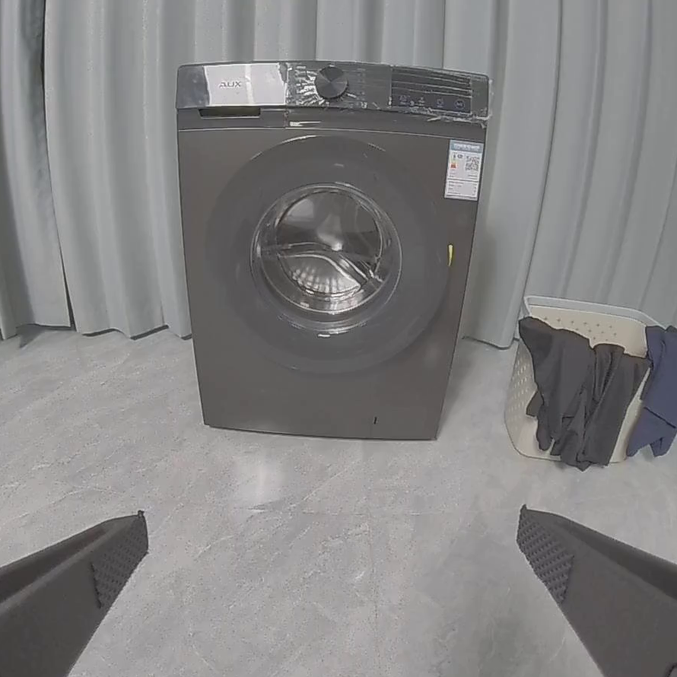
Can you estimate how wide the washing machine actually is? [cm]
58.7
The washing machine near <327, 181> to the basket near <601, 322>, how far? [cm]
85.9
